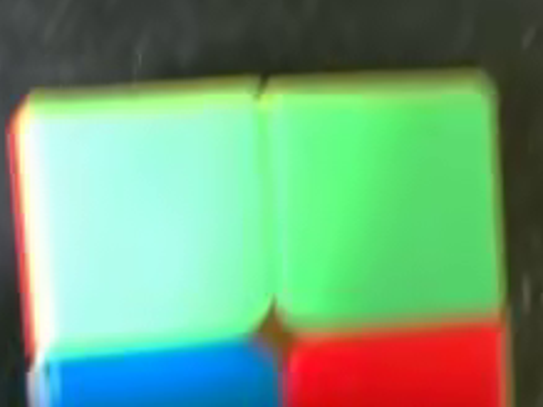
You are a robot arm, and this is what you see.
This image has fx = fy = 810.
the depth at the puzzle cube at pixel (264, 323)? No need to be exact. 8 cm
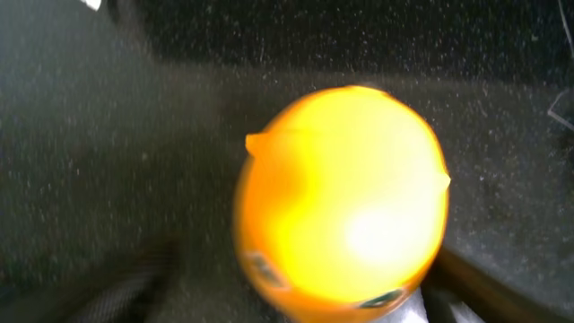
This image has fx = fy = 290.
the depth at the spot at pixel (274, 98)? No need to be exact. 22 cm
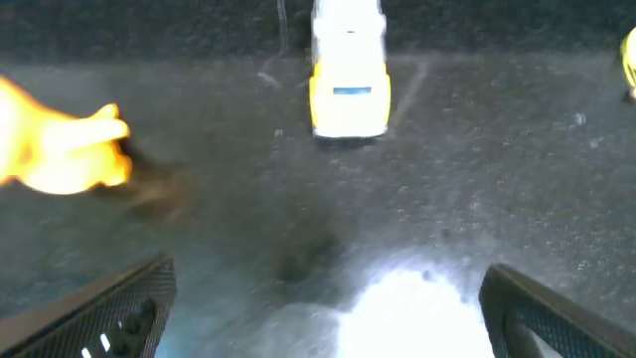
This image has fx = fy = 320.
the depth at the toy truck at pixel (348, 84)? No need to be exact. 22 cm
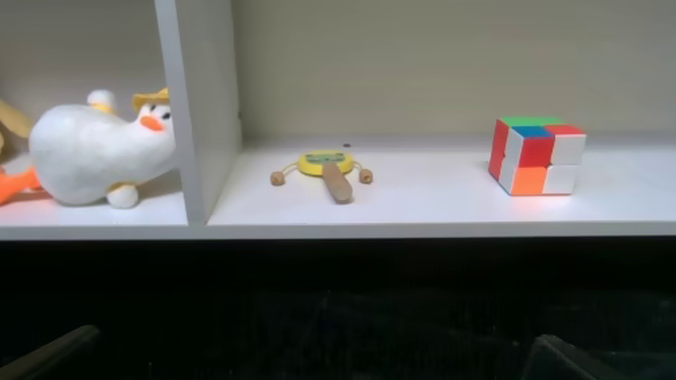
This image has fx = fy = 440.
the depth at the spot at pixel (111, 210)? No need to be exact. 33 cm
